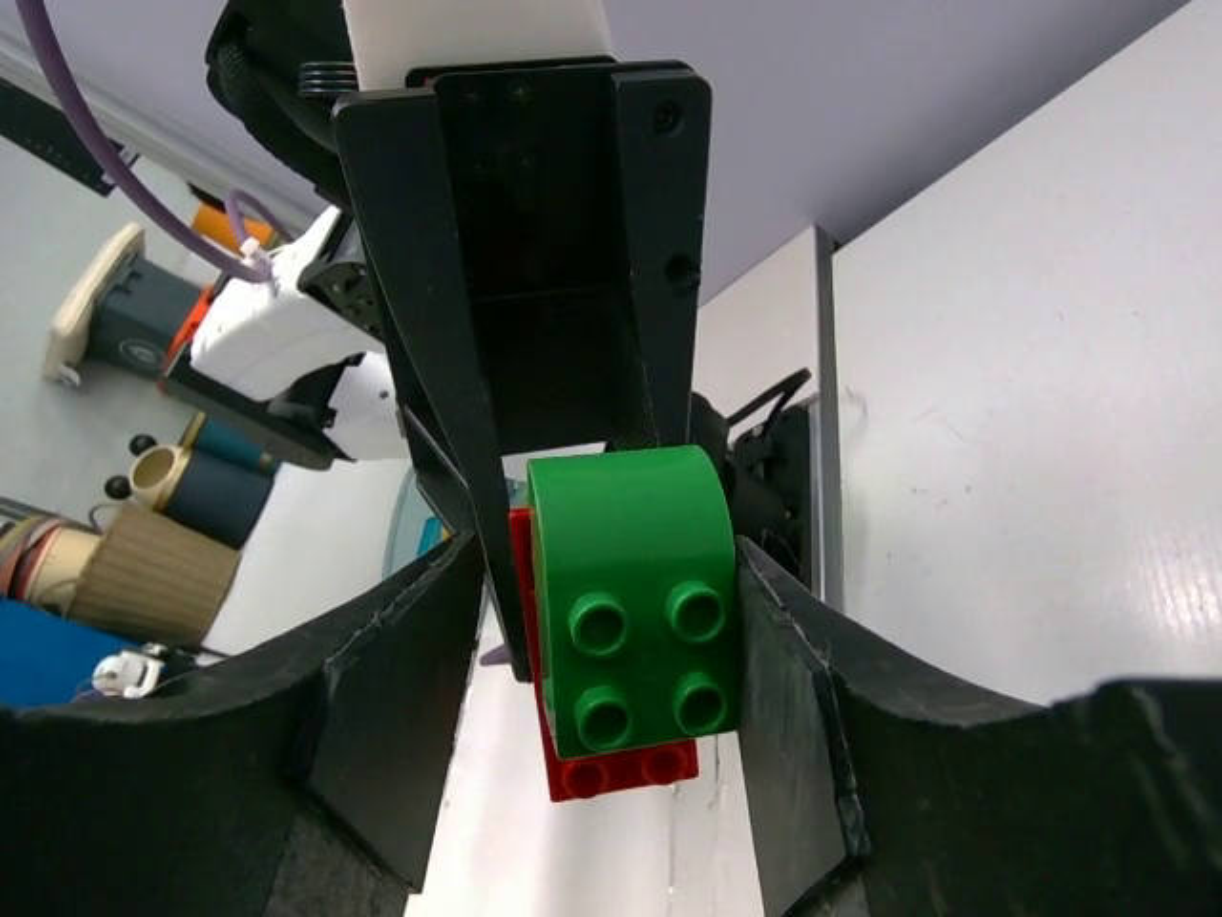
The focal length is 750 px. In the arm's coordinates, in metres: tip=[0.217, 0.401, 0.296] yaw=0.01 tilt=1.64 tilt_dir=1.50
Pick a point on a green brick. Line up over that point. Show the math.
Green brick: at (634, 535)
Where the gripper would land: (1199, 862)
Error right in the image: about 0.021 m, ignoring height (the point only appears left of the landing spot because of the viewpoint)
Error up in the image: about -0.015 m, ignoring height (the point only appears above the landing spot because of the viewpoint)
Image right, in the arm's axes = (cos(yaw), sin(yaw)) = (cos(0.01), sin(0.01)) = (1.000, 0.010)
Image up, in the arm's axes = (-sin(yaw), cos(yaw)) = (-0.010, 1.000)
Move = error right * image right + error up * image up = 0.021 * (1.000, 0.010) + (-0.015) * (-0.010, 1.000) = (0.021, -0.015) m
New position = tip + move = (0.217, 0.401) + (0.021, -0.015) = (0.238, 0.386) m
Length of the move = sqrt(0.021^2 + (-0.015)^2) = 0.026 m
Lined up to begin with (within 0.02 m)? 0.026 >= 0.02, so no
